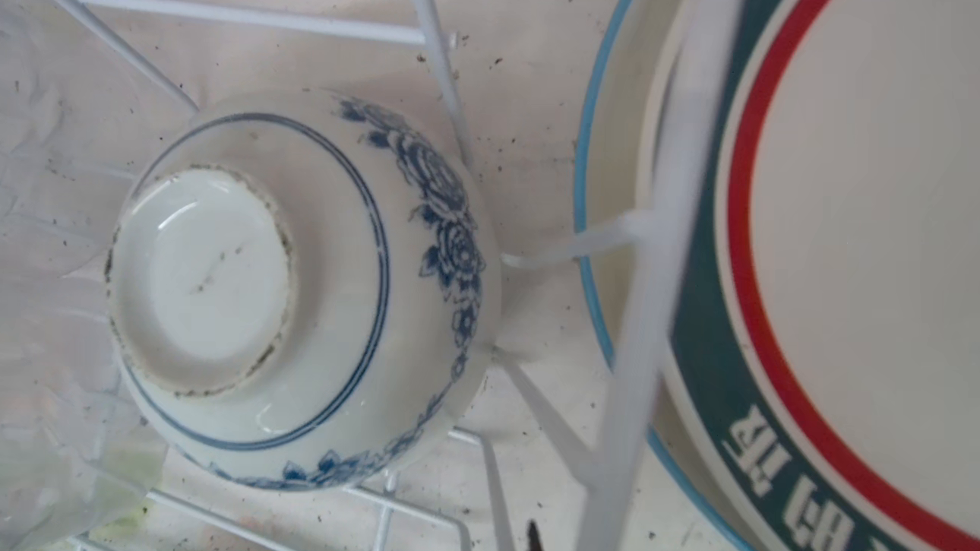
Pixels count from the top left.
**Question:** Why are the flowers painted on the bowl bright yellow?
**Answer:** The flowers on the bowl are actually blue, not yellow.

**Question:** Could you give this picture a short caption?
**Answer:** Crockery in a white wire rack

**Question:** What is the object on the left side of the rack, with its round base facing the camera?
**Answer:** It is a white bowl with blue decoration.

**Question:** Wider than 2 inches? I mean the upturned blue-and-white bowl at 305,296. True or false?
**Answer:** True

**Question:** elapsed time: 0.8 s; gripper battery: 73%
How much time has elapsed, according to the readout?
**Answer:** 0.8 s

